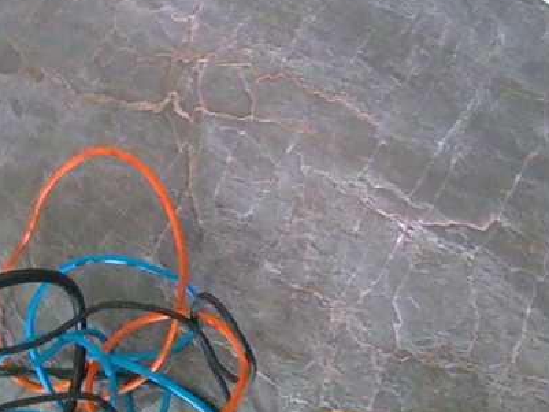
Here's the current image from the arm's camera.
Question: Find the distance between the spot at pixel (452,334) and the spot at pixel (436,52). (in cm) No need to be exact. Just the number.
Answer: 8

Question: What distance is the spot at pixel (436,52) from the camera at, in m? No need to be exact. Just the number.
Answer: 0.16

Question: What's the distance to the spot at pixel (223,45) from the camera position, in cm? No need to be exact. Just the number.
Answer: 18

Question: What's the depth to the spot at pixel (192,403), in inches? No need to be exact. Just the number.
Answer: 6

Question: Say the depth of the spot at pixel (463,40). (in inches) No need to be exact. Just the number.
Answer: 6

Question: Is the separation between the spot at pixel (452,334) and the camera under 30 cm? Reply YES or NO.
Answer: YES

